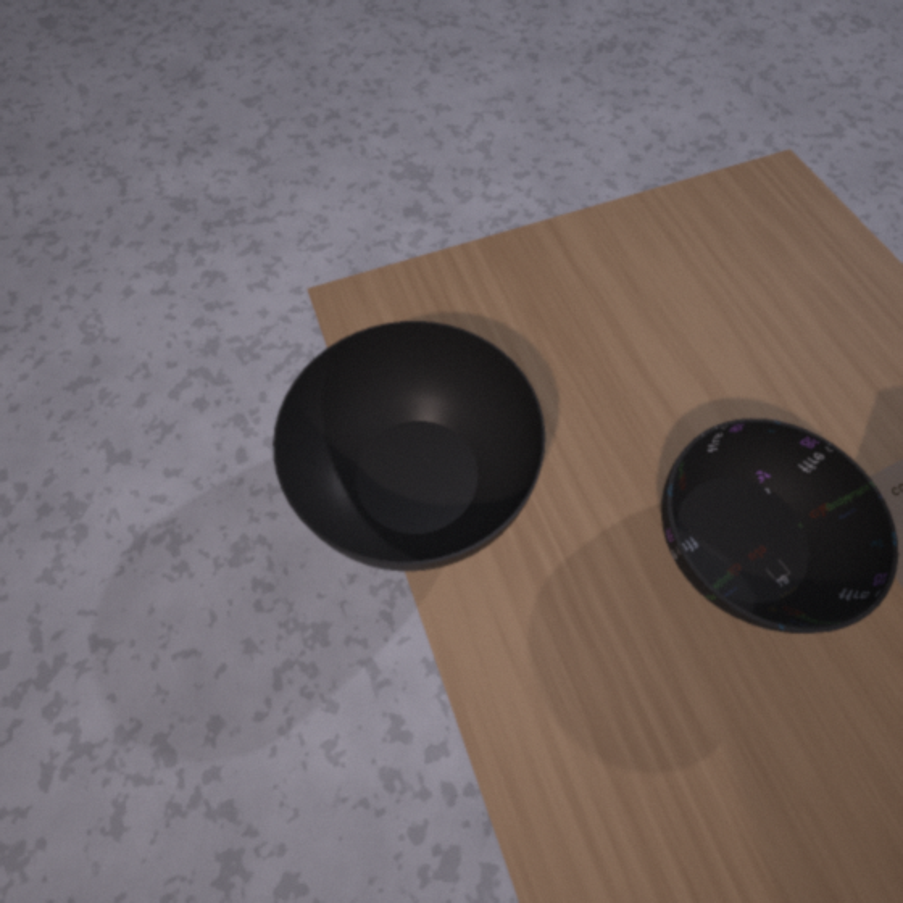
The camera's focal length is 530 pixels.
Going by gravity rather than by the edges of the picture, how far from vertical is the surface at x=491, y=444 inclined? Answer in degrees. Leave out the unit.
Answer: 48
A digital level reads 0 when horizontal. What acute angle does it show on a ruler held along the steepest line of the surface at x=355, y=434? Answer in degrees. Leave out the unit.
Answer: 39
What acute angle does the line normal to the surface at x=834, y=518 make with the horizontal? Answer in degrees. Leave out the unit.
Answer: 32
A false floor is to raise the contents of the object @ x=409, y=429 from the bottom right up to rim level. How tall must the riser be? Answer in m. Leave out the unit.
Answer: 0.06
